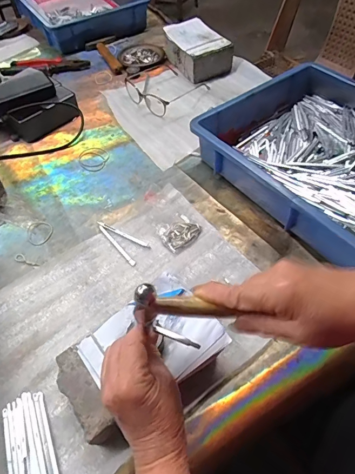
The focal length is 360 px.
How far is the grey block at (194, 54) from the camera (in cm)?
82.1
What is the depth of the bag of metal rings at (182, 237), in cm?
52.4
